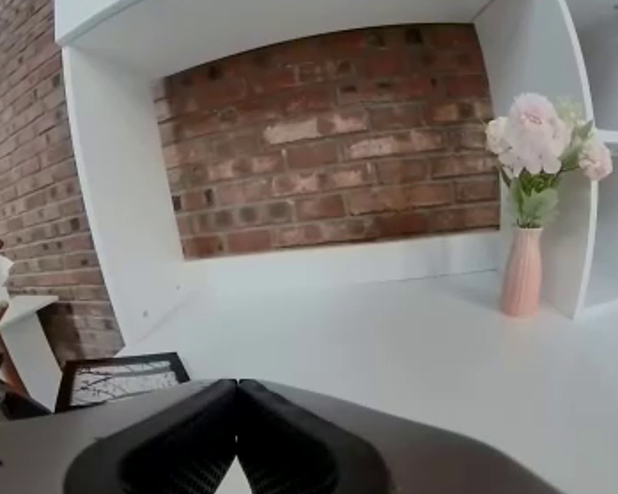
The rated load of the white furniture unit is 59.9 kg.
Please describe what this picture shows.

The picture shows a white furniture unit against a red brick wall, with a pink vase of pale flowers on the right, a dark-framed item at the lower left, and black gripper fingers in the foreground.

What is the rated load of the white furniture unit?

59.9 kg

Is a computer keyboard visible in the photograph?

No, there is none.

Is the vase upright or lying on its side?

The vase is upright.

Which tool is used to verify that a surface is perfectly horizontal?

A spirit level

Which is nearer in depth, the tabletop near (x=466, y=355) or the spot at pixel (x=312, y=429)? Tell me briefly.

Closer: the spot at pixel (x=312, y=429)

